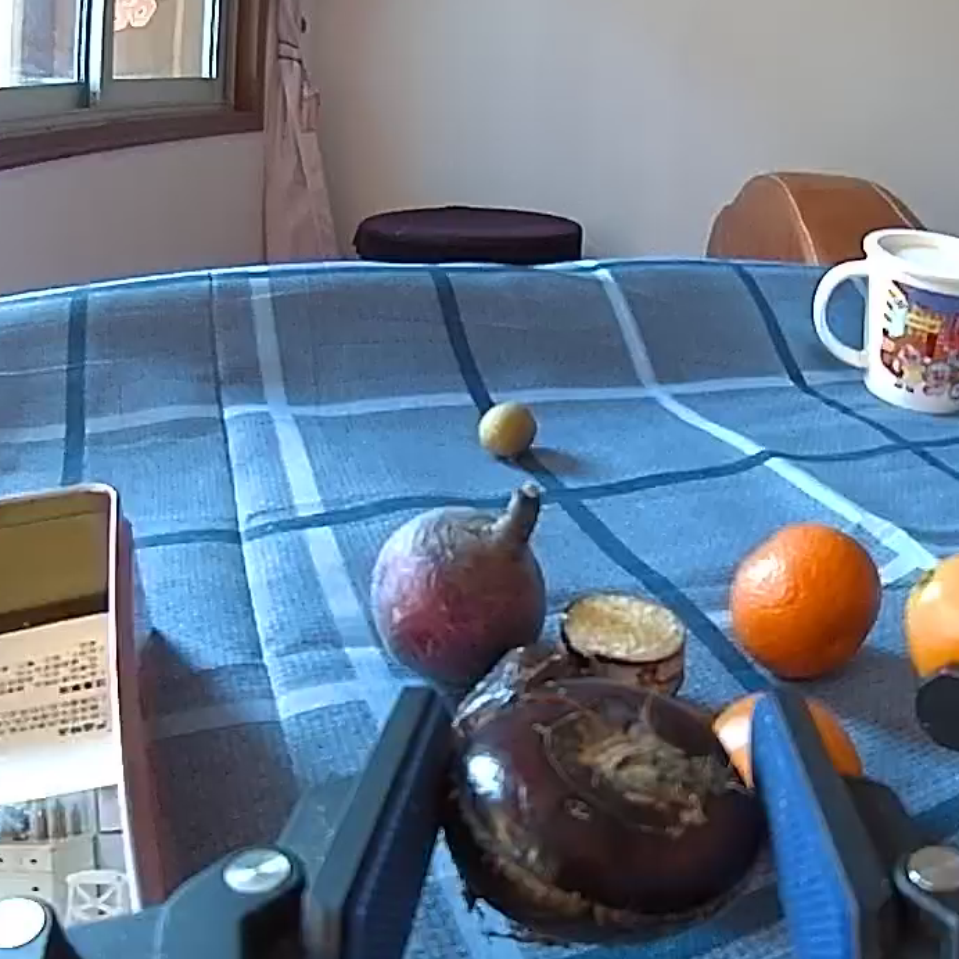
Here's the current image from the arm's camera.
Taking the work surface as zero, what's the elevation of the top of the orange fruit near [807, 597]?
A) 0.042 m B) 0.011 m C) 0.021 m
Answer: A) 0.042 m
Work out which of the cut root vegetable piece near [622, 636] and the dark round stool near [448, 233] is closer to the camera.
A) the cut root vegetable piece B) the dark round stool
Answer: A) the cut root vegetable piece
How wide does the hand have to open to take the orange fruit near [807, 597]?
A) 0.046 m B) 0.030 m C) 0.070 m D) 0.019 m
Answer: A) 0.046 m
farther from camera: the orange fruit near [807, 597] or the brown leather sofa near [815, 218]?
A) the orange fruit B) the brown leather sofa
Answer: B) the brown leather sofa
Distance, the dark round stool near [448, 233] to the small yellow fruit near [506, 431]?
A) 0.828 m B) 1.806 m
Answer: B) 1.806 m
